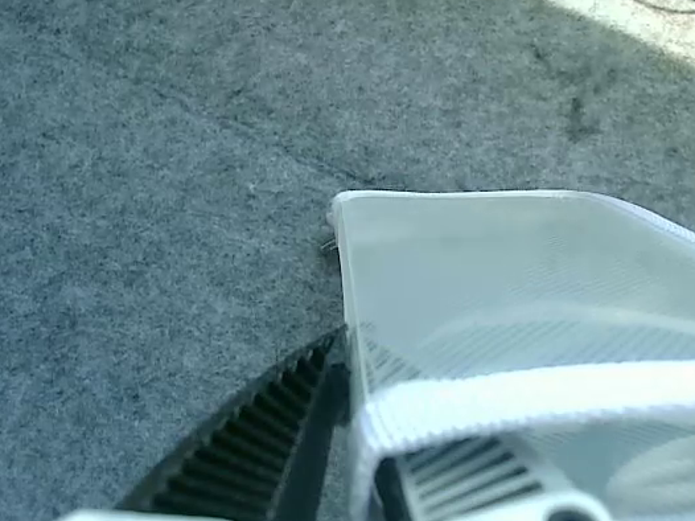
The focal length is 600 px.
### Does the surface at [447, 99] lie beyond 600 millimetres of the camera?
No

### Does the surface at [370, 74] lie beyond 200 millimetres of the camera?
Yes

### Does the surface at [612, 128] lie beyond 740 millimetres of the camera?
No

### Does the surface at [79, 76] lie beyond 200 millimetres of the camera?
Yes

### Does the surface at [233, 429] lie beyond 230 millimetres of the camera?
No

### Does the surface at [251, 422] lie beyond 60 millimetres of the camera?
Yes

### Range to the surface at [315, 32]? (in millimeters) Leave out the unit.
334

